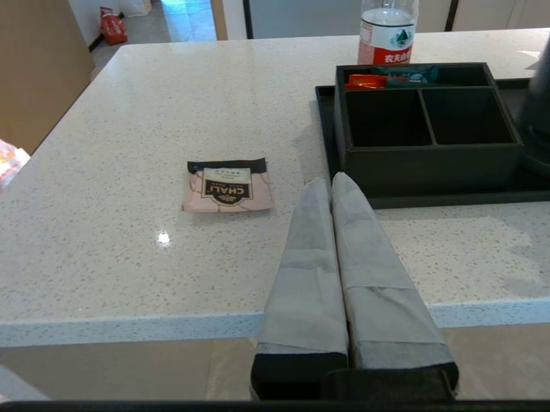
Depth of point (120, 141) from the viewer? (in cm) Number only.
49.0

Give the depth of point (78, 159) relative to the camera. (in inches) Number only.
18.3

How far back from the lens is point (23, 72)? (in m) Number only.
2.068

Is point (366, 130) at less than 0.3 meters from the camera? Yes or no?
no

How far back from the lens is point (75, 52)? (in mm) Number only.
2632

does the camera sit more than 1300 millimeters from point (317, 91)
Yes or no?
no

